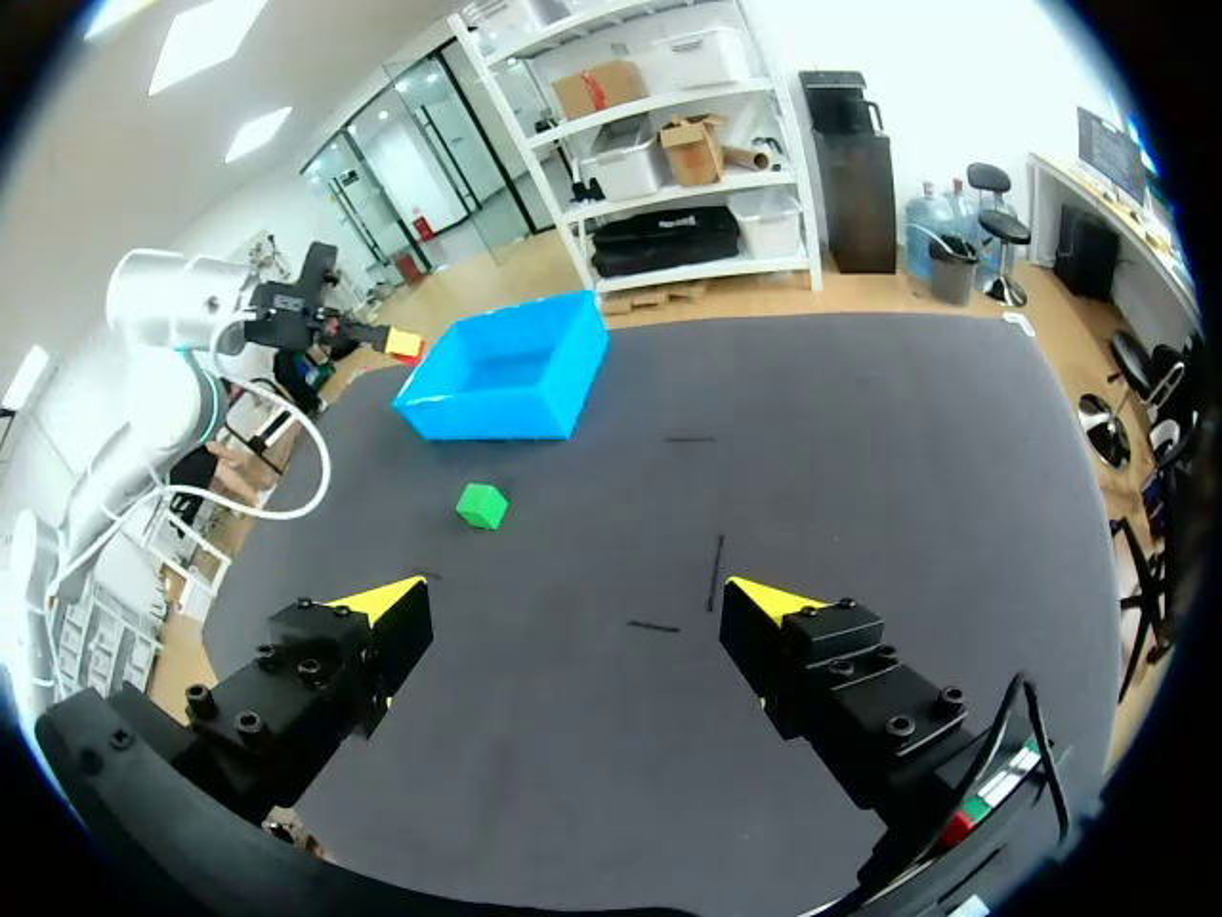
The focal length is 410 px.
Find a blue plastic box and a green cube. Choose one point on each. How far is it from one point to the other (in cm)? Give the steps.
Blue plastic box: pixel (510, 371), depth: about 52.7 cm
Green cube: pixel (482, 505), depth: about 34.8 cm
Offset across the image: about 15.2 cm
Depth offset = 52.7 - 34.8 = 17.9 cm
Straight-line distance = sqrt(offset across the image^2 + depth offset^2) = sqrt(15.2^2 + 17.9^2) = 23.5 cm
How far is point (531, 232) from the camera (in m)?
3.327
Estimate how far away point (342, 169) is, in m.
3.121
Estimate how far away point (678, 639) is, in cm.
24.0
